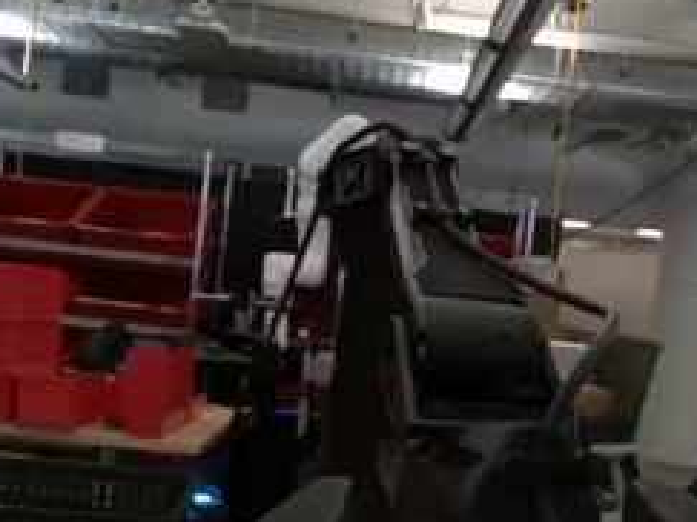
point (506, 144) distance from viewpoint: 5.22m.
line length point (119, 225) to point (629, 225): 2.84m.
nearer to lens (point (583, 141) / point (271, 448)): Point (271, 448).
point (119, 225)/point (572, 107) closer to camera: Point (119, 225).
